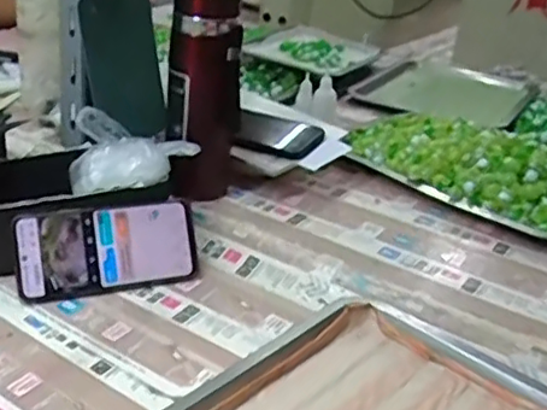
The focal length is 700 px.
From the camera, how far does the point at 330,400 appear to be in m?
0.537

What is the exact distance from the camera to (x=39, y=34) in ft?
2.837

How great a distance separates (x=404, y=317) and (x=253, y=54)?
2.085ft

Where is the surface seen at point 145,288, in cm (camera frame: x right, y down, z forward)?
(-11.8, 7.7, 63.6)

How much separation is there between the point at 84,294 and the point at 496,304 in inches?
14.41

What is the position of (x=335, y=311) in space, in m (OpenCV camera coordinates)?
(0.054, 0.093, 0.611)

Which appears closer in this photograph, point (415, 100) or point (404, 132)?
point (404, 132)

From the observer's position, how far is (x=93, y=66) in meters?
0.679

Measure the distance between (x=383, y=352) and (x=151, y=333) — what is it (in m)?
0.194

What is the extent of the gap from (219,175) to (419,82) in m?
0.522

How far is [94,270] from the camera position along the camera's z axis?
62.1 cm

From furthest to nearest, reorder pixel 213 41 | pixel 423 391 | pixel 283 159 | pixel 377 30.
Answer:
pixel 377 30
pixel 283 159
pixel 213 41
pixel 423 391

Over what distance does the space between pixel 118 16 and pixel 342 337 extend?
0.388 metres

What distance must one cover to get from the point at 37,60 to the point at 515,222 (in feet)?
1.988

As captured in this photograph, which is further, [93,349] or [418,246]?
[418,246]

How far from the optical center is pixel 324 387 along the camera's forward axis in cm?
54.7

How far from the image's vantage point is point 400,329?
23.60 inches

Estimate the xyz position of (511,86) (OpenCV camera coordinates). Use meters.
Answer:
(0.385, -0.193, 1.146)

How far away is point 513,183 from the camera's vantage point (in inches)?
30.17

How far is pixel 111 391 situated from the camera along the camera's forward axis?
52.0 centimetres

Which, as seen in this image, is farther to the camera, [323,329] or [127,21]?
[127,21]

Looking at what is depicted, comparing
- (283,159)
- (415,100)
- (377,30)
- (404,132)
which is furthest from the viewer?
(377,30)

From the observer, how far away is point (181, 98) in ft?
2.290
